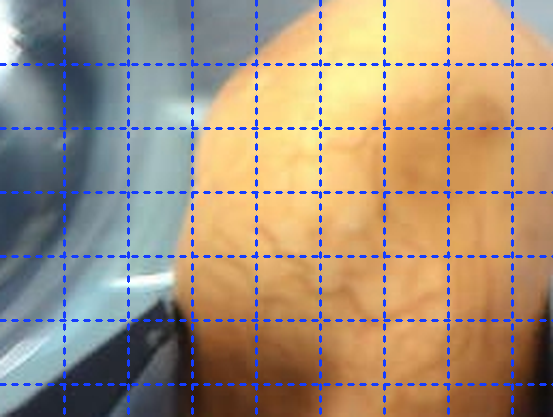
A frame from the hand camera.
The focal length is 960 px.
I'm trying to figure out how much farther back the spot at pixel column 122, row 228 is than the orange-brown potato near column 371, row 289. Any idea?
About 9.0 inches.
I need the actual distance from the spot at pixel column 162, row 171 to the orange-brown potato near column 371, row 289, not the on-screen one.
About 9.6 inches.
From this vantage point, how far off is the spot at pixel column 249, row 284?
About 4.4 inches.
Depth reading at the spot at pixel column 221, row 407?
About 4.6 inches.
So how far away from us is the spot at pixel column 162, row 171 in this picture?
About 13.6 inches.
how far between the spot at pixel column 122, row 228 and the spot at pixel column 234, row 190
About 8.8 inches.
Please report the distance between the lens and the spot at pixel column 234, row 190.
About 4.6 inches.
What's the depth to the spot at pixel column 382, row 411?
About 4.2 inches.
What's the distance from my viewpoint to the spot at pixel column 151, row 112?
About 13.5 inches.
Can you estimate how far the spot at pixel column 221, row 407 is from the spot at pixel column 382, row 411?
About 0.8 inches.
